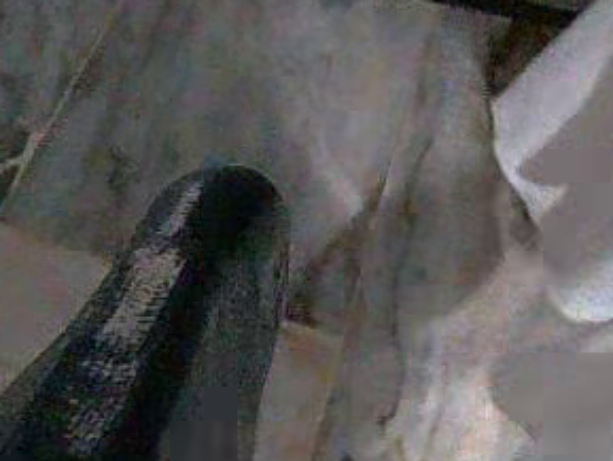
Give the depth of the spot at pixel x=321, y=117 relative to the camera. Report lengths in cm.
84.5 cm.
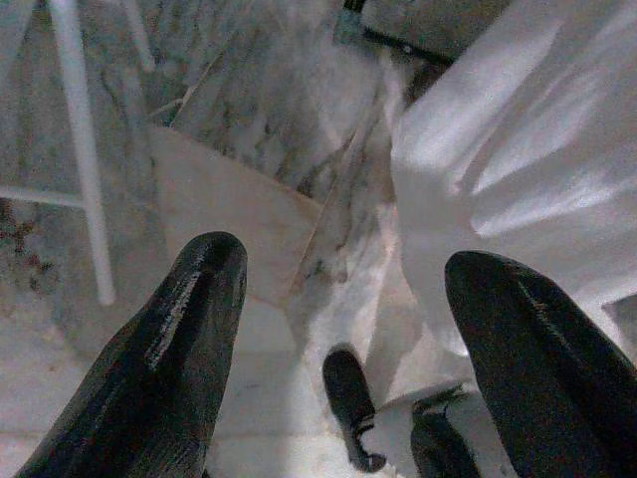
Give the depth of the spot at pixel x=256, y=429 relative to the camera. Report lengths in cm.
62.2 cm.
